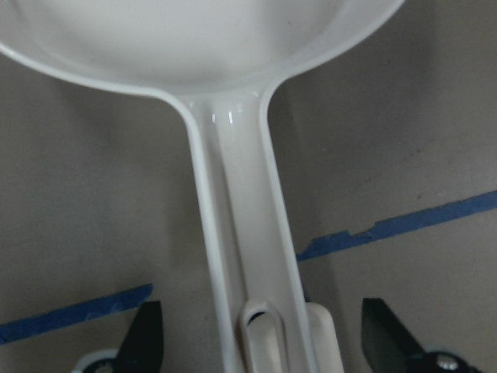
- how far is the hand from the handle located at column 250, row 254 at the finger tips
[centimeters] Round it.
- 4cm
